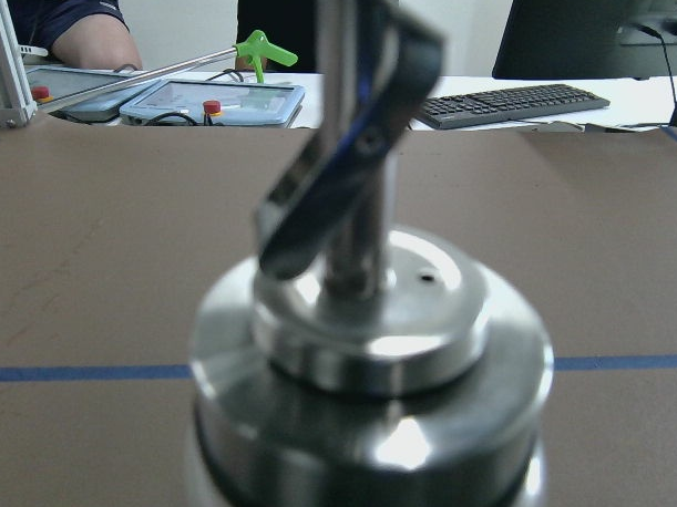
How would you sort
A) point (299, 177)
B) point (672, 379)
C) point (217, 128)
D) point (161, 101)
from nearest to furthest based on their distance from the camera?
point (299, 177) → point (672, 379) → point (217, 128) → point (161, 101)

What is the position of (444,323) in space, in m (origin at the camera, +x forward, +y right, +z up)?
(0.063, 0.013, -0.009)

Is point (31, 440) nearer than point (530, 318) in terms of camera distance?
No

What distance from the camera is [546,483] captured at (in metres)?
0.235

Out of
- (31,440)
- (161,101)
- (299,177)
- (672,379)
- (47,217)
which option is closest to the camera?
(299,177)

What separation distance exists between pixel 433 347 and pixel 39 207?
460mm

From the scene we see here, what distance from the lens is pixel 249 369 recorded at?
65 mm

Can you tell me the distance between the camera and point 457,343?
0.203 ft

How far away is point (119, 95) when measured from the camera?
93.8cm

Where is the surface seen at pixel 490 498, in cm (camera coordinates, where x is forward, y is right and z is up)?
(6.2, 1.8, -3.0)

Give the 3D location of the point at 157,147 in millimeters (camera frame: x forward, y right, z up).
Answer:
(554, -196, 115)

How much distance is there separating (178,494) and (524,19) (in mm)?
684

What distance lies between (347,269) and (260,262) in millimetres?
11

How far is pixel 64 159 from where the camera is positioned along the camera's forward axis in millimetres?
518

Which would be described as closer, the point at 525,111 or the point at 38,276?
the point at 38,276

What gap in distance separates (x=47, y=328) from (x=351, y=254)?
305 millimetres

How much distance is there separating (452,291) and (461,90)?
1.170 meters

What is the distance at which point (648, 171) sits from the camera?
0.552m

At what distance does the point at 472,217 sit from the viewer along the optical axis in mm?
451

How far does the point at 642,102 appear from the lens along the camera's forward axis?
1096 millimetres

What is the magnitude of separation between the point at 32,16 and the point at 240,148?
119.8cm

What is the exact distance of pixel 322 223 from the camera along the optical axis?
0.061 metres

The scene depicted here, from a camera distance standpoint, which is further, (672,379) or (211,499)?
(672,379)
